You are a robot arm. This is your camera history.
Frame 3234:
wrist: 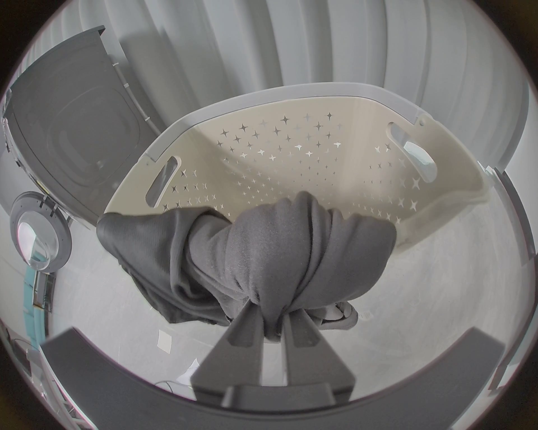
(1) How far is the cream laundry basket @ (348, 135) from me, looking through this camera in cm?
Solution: about 23.5cm
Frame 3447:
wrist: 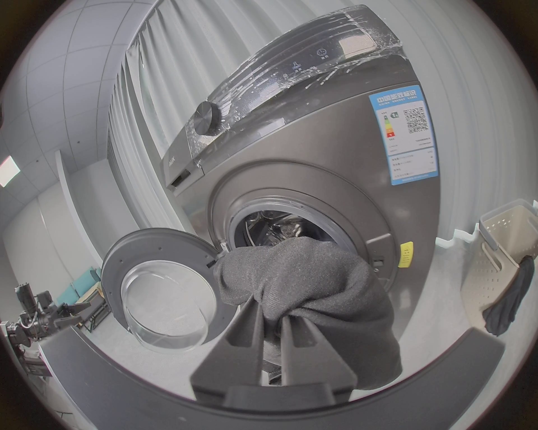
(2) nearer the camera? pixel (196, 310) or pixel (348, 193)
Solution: pixel (348, 193)
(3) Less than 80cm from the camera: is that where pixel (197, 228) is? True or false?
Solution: true
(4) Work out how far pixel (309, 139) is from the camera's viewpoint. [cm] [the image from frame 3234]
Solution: about 26.0cm
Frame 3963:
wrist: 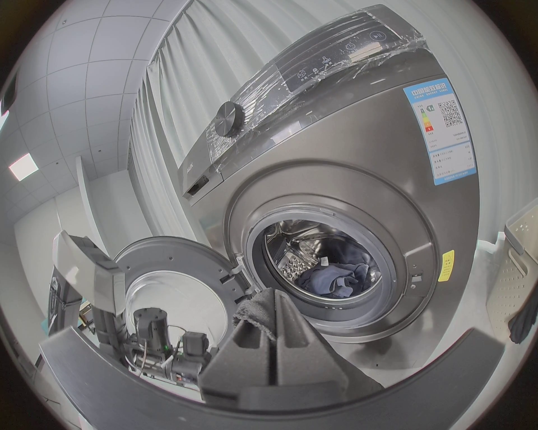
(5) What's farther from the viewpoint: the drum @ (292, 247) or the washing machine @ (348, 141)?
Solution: the drum
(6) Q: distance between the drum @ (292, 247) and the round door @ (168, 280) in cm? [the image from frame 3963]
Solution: about 51.5cm
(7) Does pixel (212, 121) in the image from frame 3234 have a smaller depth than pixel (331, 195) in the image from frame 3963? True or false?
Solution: false
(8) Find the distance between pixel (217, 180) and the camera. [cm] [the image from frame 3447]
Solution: about 28.6cm
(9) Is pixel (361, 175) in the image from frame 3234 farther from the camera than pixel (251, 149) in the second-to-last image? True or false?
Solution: true
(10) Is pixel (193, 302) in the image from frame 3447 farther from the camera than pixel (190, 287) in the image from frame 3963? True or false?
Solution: true
